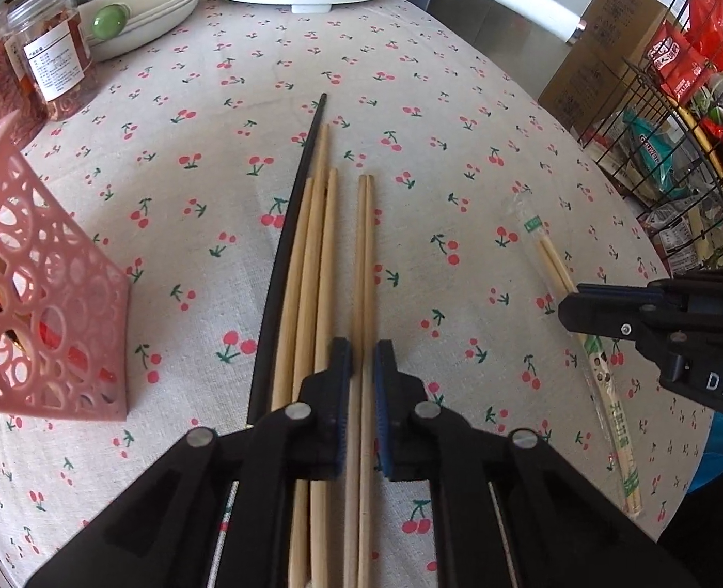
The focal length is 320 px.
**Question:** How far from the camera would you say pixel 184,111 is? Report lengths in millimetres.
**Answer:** 159mm

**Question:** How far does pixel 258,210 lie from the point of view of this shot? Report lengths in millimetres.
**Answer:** 145mm

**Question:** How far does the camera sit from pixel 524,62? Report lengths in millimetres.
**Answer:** 959mm

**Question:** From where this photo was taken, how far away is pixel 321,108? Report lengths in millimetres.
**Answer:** 176mm

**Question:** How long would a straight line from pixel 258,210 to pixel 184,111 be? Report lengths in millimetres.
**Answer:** 103mm

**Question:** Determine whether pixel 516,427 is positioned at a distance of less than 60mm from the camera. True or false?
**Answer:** false

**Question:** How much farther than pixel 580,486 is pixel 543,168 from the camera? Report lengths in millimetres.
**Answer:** 148mm

